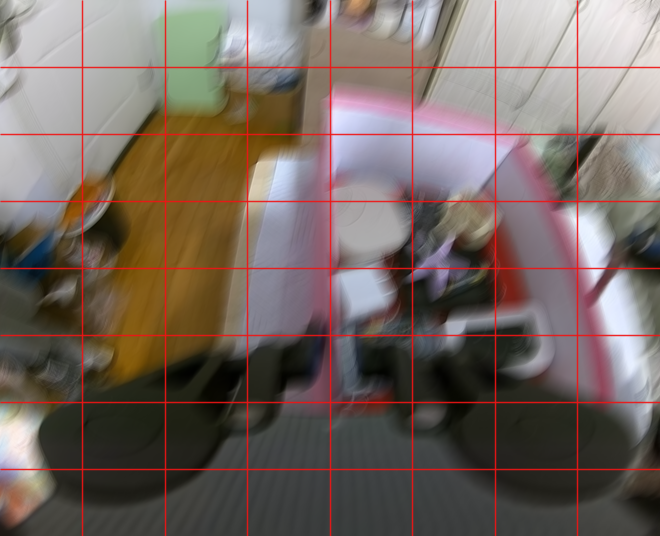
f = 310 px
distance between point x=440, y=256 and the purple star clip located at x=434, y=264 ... 0.010m.
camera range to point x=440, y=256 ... 0.253m.
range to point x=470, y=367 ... 0.077m.
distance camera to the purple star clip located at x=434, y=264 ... 0.249m.
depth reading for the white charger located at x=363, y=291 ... 0.233m.
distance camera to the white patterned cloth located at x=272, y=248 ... 0.273m.
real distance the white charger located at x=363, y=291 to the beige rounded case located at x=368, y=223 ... 0.058m.
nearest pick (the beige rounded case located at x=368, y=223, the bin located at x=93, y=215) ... The beige rounded case.
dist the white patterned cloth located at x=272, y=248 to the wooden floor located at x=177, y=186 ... 1.066m.
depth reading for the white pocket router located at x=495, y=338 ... 0.214m.
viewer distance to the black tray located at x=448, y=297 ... 0.243m.
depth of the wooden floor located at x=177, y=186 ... 1.124m.
